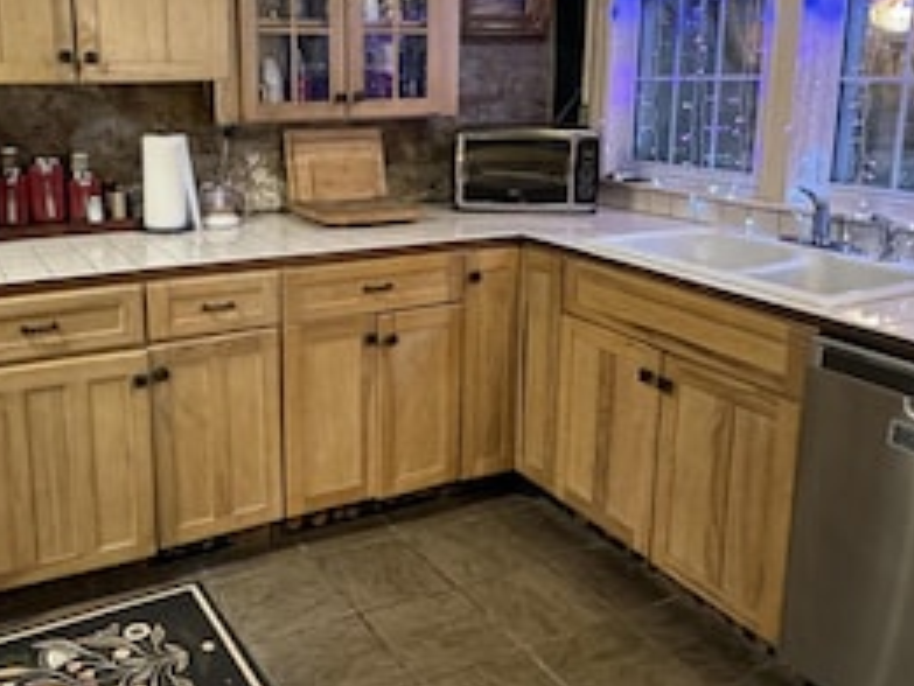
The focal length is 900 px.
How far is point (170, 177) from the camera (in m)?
2.844
